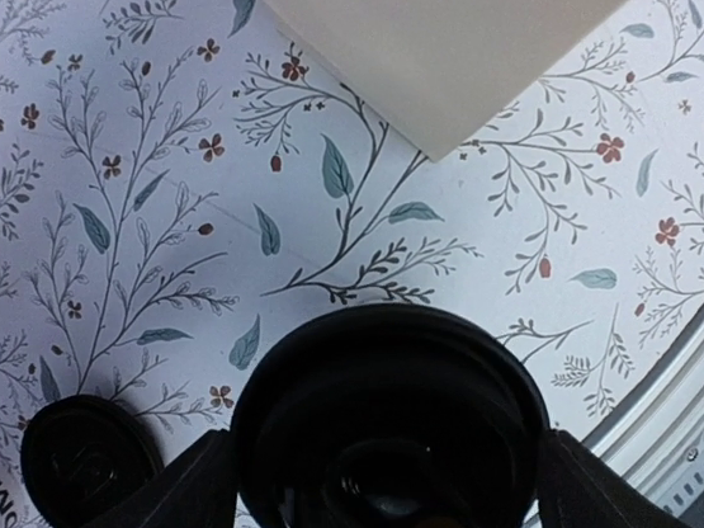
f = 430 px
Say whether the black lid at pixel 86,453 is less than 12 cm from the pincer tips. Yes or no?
no
